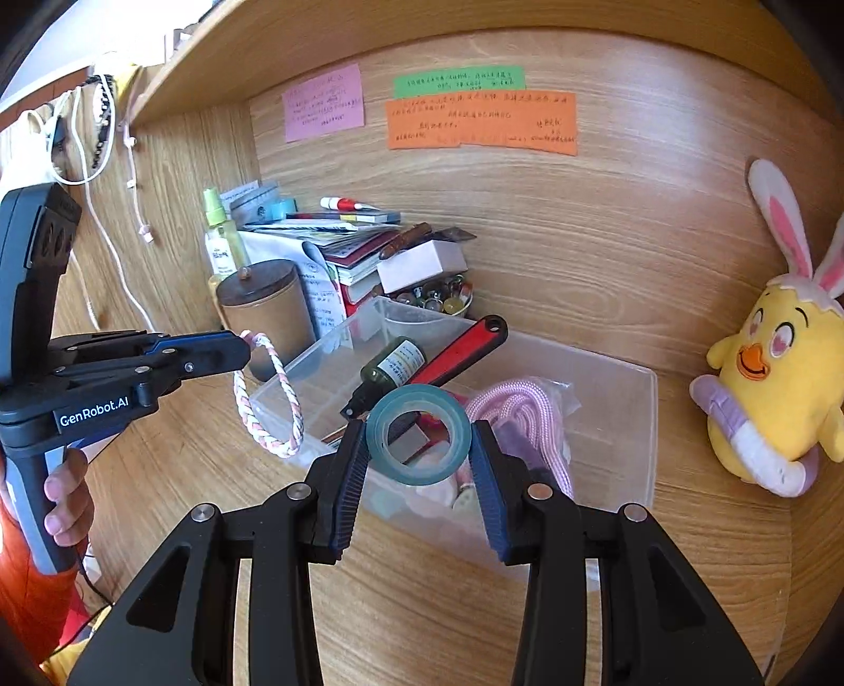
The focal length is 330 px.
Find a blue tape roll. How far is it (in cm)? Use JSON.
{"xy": [417, 396], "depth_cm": 12.5}
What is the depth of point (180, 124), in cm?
28.4
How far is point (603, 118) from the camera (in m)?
0.201
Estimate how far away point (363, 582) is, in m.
0.171
